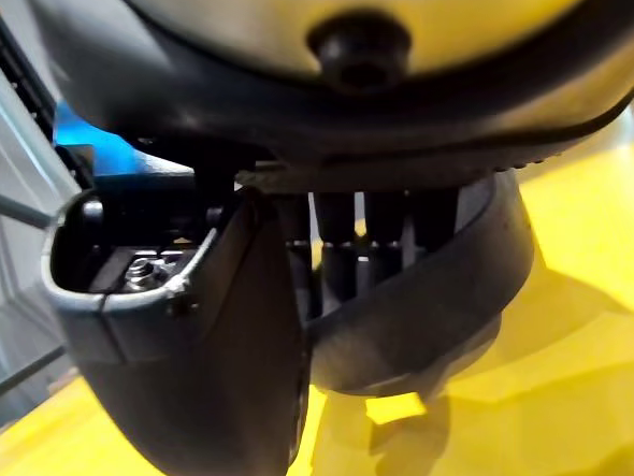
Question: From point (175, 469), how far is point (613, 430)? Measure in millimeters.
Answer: 103 millimeters

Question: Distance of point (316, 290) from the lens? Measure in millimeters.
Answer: 110 millimeters

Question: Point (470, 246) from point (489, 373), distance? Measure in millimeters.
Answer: 50 millimeters

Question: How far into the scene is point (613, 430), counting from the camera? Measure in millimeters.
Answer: 78 millimeters

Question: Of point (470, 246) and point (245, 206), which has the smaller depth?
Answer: Point (245, 206)

